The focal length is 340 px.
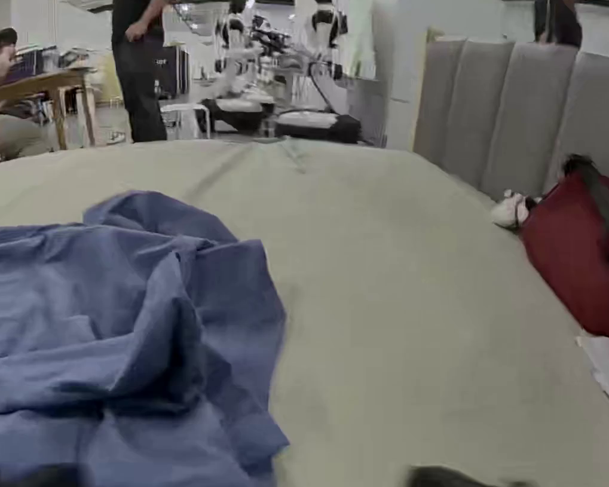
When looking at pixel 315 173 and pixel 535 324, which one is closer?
pixel 535 324

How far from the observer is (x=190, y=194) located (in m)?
0.46

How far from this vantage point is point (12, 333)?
18.4 cm

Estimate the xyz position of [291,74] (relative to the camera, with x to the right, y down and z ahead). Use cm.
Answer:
(-7.6, -180.2, 340.5)

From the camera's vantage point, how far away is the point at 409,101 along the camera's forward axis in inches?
109.02

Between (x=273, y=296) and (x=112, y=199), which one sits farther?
(x=112, y=199)

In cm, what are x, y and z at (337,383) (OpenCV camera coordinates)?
(2.3, 8.7, 20.3)

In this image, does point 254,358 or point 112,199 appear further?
point 112,199

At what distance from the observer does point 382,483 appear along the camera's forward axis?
0.472 feet

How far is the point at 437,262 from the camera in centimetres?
37.1

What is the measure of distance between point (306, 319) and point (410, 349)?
0.08 m

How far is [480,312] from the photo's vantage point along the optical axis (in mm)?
296

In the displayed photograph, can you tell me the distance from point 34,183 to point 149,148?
0.28 m

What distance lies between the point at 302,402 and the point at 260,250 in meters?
0.12

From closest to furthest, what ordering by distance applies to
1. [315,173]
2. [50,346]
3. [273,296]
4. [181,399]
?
[181,399] → [50,346] → [273,296] → [315,173]

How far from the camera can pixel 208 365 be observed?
0.18 m

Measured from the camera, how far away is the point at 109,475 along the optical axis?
108 mm

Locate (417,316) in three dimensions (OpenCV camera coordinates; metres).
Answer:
(0.098, 0.059, 0.278)

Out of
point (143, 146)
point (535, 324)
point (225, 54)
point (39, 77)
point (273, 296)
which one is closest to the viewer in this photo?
point (273, 296)

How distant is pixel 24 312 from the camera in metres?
0.21

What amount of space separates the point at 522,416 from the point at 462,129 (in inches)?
27.41

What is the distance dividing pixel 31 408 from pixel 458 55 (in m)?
0.95

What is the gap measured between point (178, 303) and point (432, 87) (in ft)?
2.93
